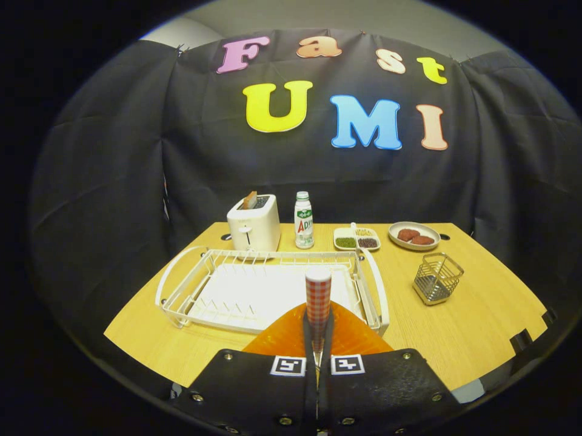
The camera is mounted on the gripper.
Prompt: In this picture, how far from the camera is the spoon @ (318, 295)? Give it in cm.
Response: 9.8 centimeters

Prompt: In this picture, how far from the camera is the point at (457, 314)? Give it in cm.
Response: 25.7 centimeters

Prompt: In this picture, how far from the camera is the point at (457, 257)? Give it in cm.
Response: 44.5 centimeters

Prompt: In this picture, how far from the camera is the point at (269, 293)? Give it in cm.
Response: 42.3 centimeters

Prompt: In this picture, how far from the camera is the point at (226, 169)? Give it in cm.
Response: 86.2 centimeters

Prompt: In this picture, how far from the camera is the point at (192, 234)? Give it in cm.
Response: 97.2 centimeters

